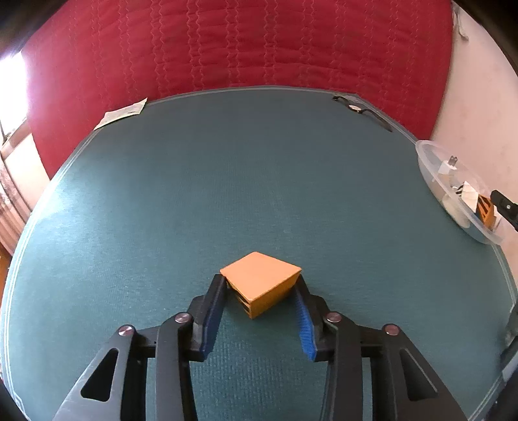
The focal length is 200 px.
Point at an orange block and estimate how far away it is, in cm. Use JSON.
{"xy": [259, 282], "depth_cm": 10.6}
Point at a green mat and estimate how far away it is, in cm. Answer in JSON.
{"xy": [227, 178], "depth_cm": 19.3}
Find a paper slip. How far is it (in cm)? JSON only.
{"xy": [123, 113], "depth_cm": 35.3}
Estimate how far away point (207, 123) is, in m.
0.282
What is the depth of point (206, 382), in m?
0.087
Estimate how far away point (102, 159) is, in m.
0.234
